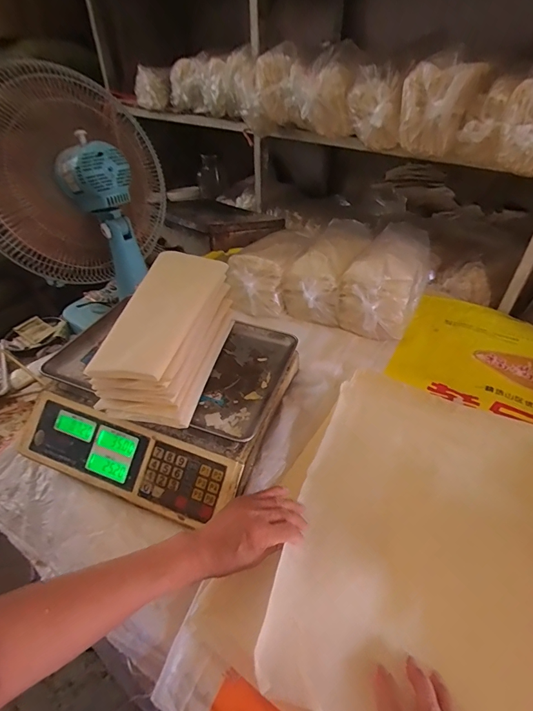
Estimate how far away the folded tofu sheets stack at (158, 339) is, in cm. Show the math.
Endpoints: (198, 256), (126, 420)
Physical size ≈ 25.5 cm
Size in the image = sqrt((198 - 126)^2 + (420 - 256)^2) = 179 px
Focal length ≈ 370 px
Depth = focal length * physical size / size in the image = 370 * 25.5 / 179 = 52.7 cm
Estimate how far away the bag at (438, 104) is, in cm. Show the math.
Endpoints: (457, 52), (404, 150)
Physical size ≈ 20.1 cm
Size in the image = sqrt((457 - 404)^2 + (150 - 52)^2) = 111 px
Depth = focal length * physical size / size in the image = 370 * 20.1 / 111 = 67.0 cm
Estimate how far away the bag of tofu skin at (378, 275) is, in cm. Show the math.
Endpoints: (412, 226), (358, 336)
Physical size ≈ 25.9 cm
Size in the image = sqrt((412 - 358)^2 + (336 - 226)^2) = 123 px
Depth = focal length * physical size / size in the image = 370 * 25.9 / 123 = 77.9 cm
